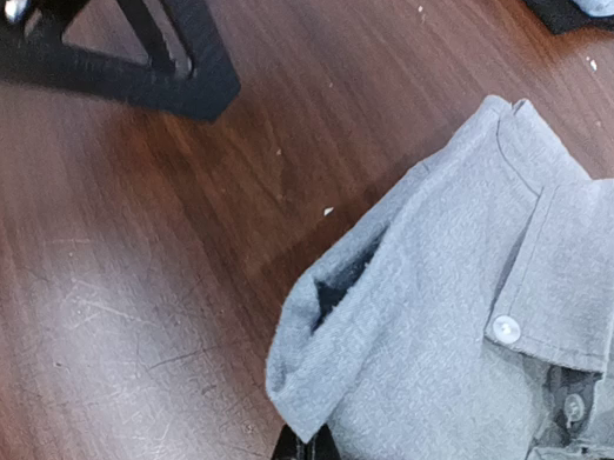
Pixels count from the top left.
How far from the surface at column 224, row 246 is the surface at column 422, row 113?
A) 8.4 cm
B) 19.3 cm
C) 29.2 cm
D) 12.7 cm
D
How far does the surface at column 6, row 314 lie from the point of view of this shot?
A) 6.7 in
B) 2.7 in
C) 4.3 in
A
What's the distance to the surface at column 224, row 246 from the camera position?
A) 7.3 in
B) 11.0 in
A
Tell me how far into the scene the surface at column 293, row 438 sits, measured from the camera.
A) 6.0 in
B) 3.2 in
B
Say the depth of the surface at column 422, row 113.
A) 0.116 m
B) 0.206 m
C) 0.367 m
B
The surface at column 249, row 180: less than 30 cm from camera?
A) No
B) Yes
B
